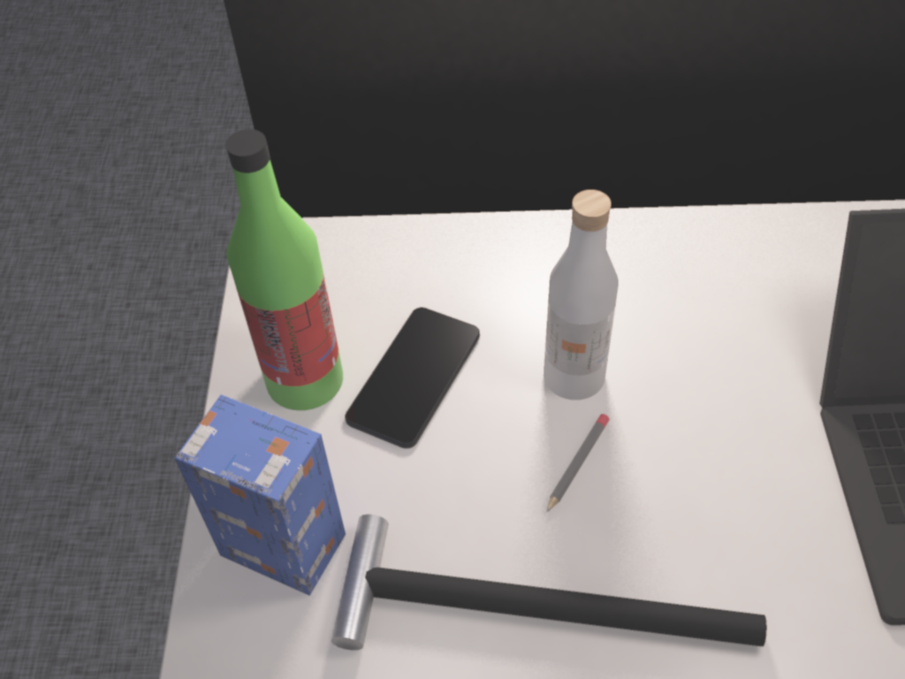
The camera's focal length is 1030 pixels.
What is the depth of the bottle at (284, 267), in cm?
84.5
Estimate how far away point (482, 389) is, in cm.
99.1
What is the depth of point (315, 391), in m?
0.96
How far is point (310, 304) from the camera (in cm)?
87.8
